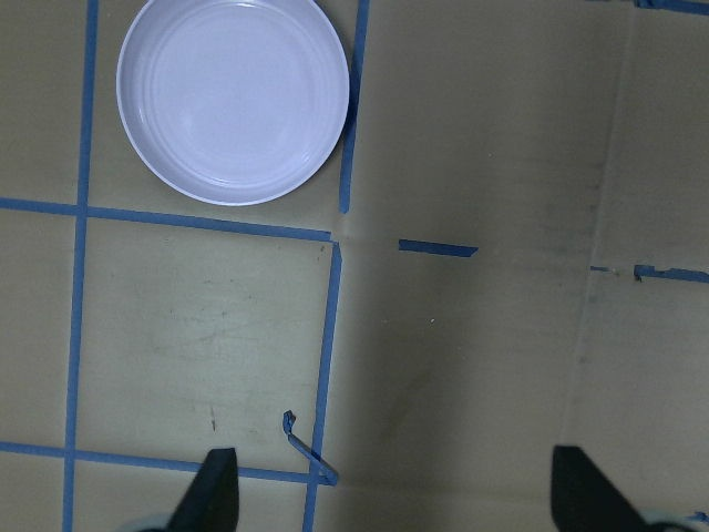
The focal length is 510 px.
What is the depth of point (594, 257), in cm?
48.2
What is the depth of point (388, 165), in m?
0.471
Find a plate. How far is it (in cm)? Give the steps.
Location: (233, 89)
Edge pixels: (117, 102), (347, 102)
Span in the image = 347 - 117 = 230 px
True span: about 19.7 cm
Depth = focal length * true span / span in the image = 510 * 19.7 / 230 = 43.7 cm
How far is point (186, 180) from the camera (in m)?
0.458
